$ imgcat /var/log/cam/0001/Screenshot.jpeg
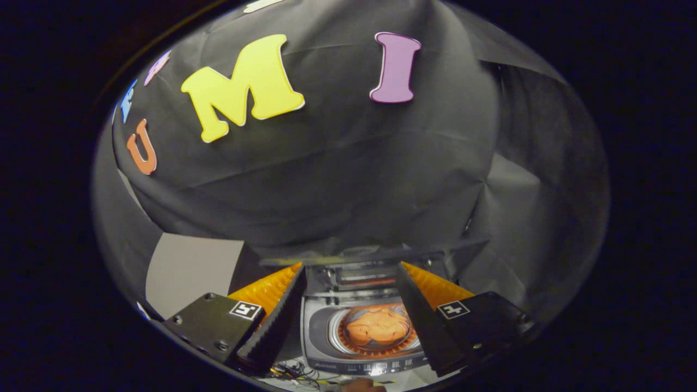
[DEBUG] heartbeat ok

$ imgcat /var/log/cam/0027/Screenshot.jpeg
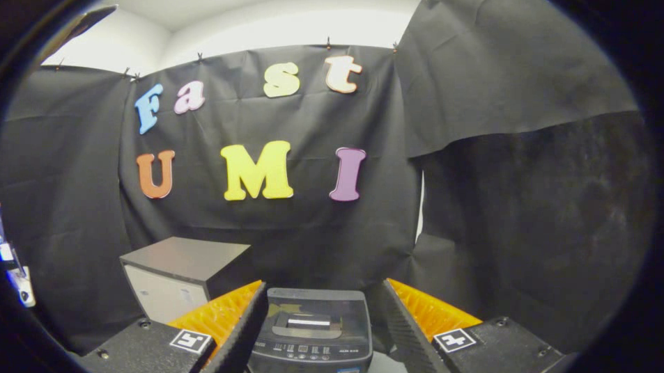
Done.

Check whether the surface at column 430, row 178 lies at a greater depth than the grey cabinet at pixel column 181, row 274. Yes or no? yes
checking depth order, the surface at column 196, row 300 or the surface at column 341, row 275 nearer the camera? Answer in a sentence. The surface at column 196, row 300 is nearer.
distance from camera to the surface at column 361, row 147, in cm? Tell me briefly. About 99.6cm from the camera.
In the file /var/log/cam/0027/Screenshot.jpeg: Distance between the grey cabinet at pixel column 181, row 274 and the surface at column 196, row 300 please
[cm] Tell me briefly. Somewhere around 9.3cm.
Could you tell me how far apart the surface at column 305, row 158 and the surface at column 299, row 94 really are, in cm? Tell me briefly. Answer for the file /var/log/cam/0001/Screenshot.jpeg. Around 23.3cm.
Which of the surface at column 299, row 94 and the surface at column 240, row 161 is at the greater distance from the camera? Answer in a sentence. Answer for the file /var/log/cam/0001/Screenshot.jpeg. The surface at column 240, row 161 is the farther one.
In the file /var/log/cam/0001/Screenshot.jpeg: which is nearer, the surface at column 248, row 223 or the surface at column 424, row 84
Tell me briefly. Closer: the surface at column 424, row 84
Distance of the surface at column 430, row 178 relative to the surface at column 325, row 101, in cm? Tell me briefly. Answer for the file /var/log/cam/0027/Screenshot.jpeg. ~61.9cm
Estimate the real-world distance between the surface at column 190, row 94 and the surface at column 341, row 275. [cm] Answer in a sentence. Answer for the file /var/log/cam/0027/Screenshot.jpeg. That's roughly 136.1cm.
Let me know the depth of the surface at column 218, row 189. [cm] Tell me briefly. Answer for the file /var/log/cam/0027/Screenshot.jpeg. 98.1cm or so.
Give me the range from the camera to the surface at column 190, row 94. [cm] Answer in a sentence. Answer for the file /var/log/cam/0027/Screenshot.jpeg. I'd say 94.0cm.
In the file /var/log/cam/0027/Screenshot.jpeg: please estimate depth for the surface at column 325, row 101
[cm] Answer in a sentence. I'd estimate 96.8cm.
